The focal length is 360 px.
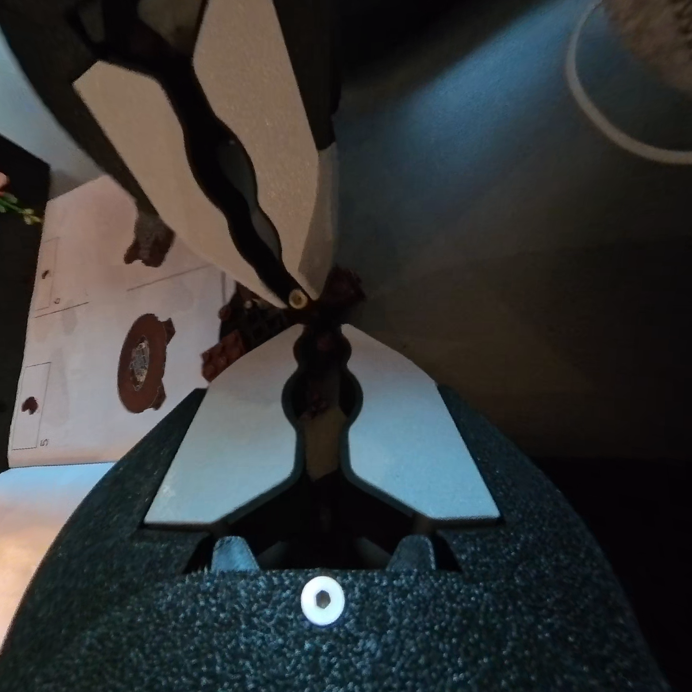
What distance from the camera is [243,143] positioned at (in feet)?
0.34

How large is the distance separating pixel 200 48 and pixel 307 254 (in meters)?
0.06

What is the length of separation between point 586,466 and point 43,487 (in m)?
0.26

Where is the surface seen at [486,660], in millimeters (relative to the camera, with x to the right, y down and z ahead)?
(17, 39, 45)

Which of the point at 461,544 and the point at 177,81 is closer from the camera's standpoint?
the point at 461,544

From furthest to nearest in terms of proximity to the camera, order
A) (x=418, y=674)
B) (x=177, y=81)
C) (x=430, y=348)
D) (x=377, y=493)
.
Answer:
(x=430, y=348) → (x=177, y=81) → (x=377, y=493) → (x=418, y=674)

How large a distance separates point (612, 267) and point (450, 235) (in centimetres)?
5.7

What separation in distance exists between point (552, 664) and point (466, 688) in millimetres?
11

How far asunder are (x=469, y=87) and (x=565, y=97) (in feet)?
0.13

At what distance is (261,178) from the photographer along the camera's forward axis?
11.0cm

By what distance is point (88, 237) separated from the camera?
236 millimetres

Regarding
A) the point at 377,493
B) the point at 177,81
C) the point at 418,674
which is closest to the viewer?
the point at 418,674

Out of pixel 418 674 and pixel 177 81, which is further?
pixel 177 81

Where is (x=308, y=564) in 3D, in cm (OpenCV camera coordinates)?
(-1.5, 8.2, 13.2)

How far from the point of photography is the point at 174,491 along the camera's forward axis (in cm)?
6.7

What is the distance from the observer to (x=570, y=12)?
155mm

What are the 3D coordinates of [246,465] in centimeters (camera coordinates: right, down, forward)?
(-2.1, 2.5, 7.3)

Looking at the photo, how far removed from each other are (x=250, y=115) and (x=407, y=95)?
0.351ft

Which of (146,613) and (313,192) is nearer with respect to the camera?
(146,613)

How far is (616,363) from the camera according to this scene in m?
0.12

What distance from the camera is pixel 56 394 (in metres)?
0.21

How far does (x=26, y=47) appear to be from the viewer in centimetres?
9.5

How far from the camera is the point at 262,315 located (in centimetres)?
16.0
